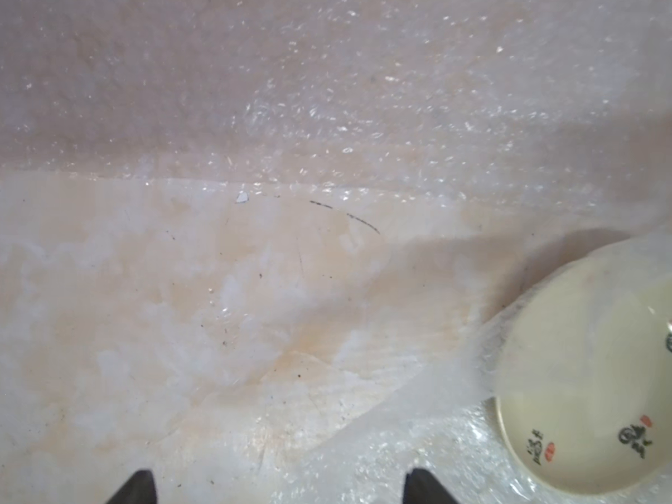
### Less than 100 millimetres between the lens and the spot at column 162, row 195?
No

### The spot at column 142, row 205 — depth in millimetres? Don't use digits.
Two hundred four millimetres

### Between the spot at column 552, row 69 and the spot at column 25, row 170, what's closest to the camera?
The spot at column 25, row 170

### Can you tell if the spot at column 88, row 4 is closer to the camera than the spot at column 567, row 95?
Yes

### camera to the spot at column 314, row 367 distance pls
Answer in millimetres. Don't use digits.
Two hundred thirty-five millimetres

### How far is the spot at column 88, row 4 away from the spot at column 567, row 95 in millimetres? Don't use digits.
Two hundred eighty-three millimetres

